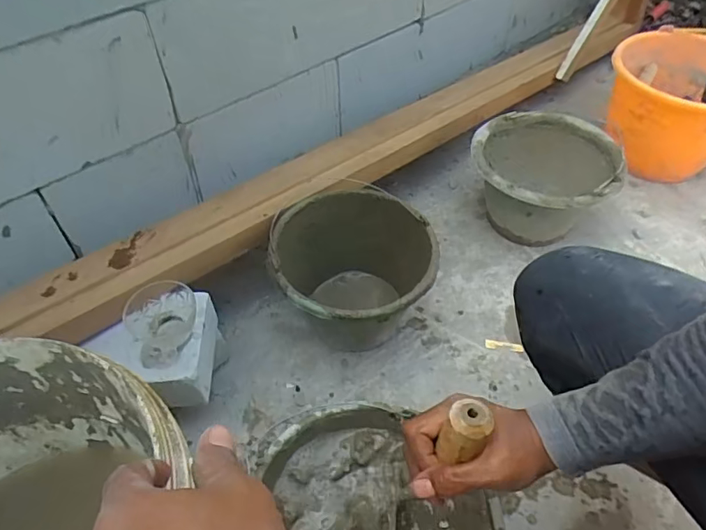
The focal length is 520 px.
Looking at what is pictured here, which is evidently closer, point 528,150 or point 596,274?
point 596,274

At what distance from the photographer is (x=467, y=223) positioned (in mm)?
1047

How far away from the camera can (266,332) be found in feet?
2.924

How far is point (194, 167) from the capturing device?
3.312 feet

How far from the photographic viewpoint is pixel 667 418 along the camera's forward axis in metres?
0.383

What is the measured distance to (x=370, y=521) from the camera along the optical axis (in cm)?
58.0

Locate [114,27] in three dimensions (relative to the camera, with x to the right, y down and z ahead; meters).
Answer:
(-0.351, -0.350, 0.769)

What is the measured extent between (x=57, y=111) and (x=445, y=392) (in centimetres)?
72.4

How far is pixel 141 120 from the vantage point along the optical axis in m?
0.890

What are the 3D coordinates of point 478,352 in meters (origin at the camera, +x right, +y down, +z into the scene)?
(0.206, 0.143, 0.855)

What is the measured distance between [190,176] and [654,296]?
817mm

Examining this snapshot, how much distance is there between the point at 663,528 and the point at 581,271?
0.388 m

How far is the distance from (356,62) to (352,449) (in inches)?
32.33

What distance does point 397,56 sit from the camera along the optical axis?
118.4 centimetres

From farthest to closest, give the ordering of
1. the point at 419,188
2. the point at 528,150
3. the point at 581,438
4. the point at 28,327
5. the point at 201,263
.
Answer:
the point at 419,188 → the point at 528,150 → the point at 201,263 → the point at 28,327 → the point at 581,438

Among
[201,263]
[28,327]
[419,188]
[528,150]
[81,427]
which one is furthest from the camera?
[419,188]

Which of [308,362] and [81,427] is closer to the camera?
[81,427]

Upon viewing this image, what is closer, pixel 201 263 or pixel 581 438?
pixel 581 438

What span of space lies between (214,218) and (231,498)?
2.091 feet

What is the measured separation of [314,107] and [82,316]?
2.188 feet

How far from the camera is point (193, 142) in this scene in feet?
3.196

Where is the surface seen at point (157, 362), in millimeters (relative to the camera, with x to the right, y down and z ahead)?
(-255, 128, 681)

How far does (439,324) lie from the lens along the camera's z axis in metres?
0.896
